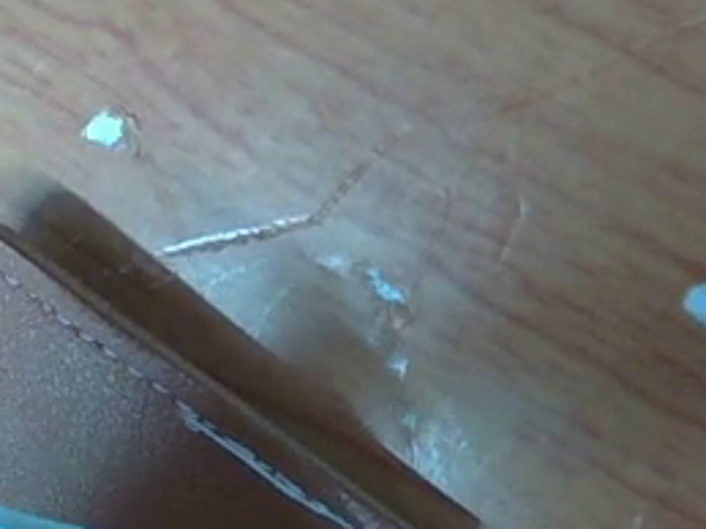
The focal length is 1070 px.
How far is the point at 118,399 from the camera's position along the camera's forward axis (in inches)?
4.12

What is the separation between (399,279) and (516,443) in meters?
0.017

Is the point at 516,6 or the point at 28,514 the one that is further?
the point at 28,514

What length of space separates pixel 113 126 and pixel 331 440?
3.7 centimetres

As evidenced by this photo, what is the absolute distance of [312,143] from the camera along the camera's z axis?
9.5 centimetres

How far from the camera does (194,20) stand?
0.321 feet

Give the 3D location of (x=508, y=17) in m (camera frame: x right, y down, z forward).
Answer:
(0.012, -0.019, 0.087)

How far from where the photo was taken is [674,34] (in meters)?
0.082

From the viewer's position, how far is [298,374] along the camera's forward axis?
0.101 meters

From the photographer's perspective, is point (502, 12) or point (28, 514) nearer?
point (502, 12)

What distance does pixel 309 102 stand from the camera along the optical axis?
0.095 m

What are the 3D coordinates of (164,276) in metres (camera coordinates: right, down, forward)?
(-0.019, 0.001, 0.104)

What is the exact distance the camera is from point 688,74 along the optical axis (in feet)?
0.269

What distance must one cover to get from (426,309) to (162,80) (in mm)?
33

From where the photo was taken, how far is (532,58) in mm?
86

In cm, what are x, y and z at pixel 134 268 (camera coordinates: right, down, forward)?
(-2.2, 0.0, 10.6)

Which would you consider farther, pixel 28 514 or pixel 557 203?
pixel 28 514

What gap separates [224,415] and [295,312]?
12 millimetres

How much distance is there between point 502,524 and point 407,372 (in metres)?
0.016

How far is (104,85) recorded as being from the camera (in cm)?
10.3
